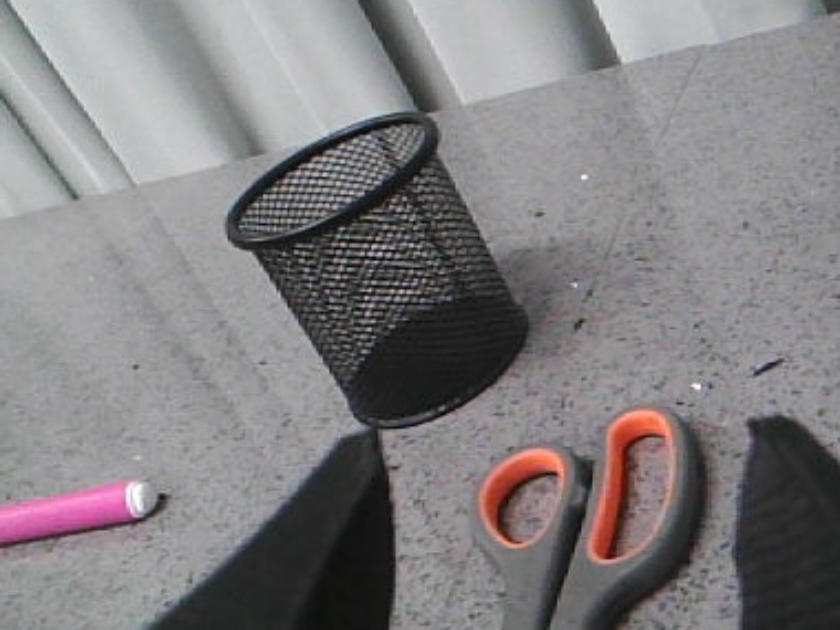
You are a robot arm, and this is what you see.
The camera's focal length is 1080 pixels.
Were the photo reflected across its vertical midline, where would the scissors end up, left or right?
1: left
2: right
1
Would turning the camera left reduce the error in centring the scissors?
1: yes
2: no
2
